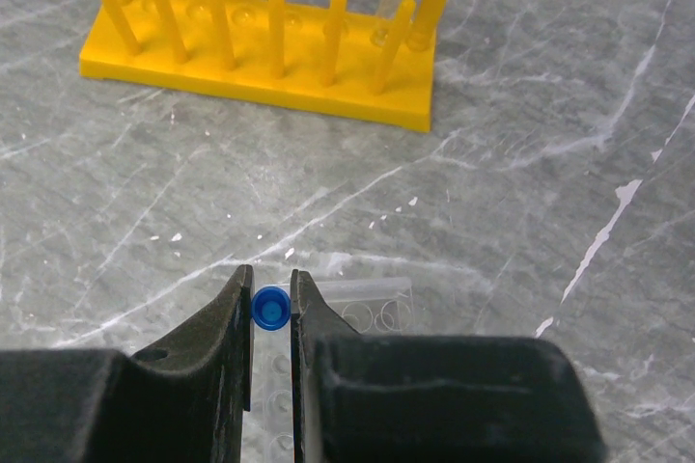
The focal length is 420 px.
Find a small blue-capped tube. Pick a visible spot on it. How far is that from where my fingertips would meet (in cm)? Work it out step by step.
Where the fingertips would meet: at (277, 282), depth ≈ 14.9 cm
Small blue-capped tube: at (269, 301), depth ≈ 14.8 cm
Ahead = object depth - fingertip depth = 14.8 - 14.9 = -0.1 cm
Right of the fingertips ≈ -0.3 cm
Down from the fingertips ≈ 0.7 cm
Straight-line distance = √(ahead² + right² + down²) = √((-0.1)² + (-0.3)² + 0.7²) = 0.8 cm
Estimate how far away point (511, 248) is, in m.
0.248
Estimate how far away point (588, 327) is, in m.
0.234
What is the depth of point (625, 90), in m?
0.285
